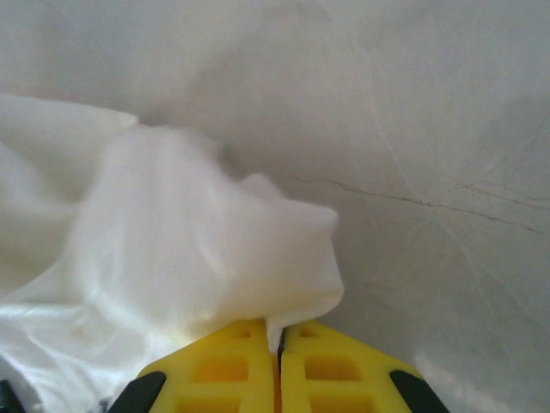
> Give me the depth of pixel (313,152). A rough figure will do.
0.12 meters.
> Is pixel (168,360) further away from the camera than pixel (411,335)? Answer yes or no.
No.
> Tell me if pixel (136,86) is beyond 0.4 meters from the camera. Answer yes or no.
No.
> Please tell me the depth of pixel (390,61) as seen from the camera. A rough figure will do.
0.10 meters.
> Give me the range from the camera to pixel (379,300). A rough figure will do.
0.11 meters.
> Looking at this photo, what's the depth of pixel (452,401)? A rough figure will do.
0.10 meters.
